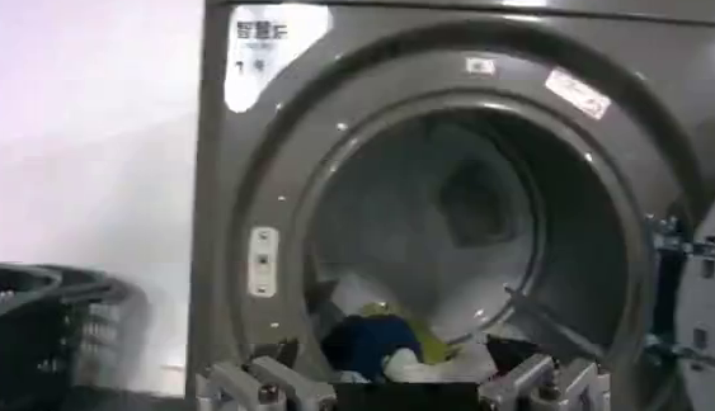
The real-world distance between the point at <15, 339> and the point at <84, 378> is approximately 1.5 inches.
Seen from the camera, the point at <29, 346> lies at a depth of 4.0 inches.
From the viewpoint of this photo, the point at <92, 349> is 5.1 inches away.
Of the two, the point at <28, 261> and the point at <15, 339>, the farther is the point at <28, 261>.
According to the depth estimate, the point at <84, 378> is 5.1 inches from the camera.
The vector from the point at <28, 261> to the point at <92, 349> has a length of 1.3 inches.
